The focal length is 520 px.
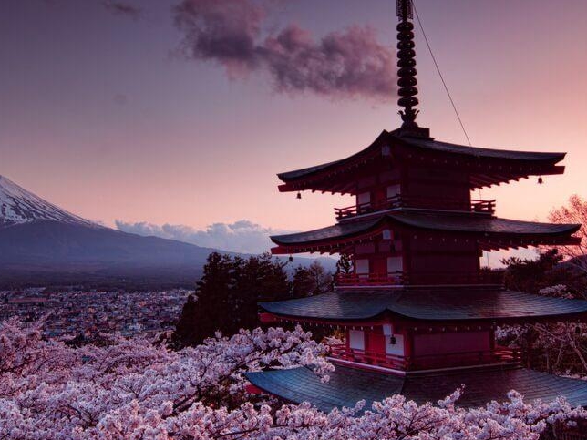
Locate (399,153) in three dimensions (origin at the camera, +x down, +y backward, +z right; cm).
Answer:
(-188, -1445, 301)

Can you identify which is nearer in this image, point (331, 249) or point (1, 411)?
point (1, 411)

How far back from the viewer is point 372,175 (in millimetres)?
16296

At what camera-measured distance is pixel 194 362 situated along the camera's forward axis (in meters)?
13.2

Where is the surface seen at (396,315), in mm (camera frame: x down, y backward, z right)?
(2209, -12144, 2400)

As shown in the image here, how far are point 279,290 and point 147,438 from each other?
2794 cm

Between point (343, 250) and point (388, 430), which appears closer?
point (388, 430)

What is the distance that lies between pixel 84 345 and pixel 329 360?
1803 cm

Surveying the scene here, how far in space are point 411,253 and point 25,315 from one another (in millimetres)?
45699

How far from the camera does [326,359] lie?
53.4 ft

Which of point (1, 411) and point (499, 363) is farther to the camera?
point (499, 363)

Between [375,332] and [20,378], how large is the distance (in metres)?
12.5

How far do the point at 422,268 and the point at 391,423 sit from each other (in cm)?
614

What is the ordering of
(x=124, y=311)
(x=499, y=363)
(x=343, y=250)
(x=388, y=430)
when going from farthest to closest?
(x=124, y=311), (x=343, y=250), (x=499, y=363), (x=388, y=430)

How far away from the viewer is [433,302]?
1385 centimetres

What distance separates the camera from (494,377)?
13.8 meters

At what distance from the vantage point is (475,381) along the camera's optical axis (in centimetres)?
1350

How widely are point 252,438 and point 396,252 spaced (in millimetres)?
6883

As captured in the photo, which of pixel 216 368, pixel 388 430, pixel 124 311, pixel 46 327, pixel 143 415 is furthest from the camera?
pixel 124 311

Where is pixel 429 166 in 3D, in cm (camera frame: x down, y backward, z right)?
(-161, -1523, 407)

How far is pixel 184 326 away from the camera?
33.9 m

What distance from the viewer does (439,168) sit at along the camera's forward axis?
50.6ft

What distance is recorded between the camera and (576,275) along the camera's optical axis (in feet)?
110
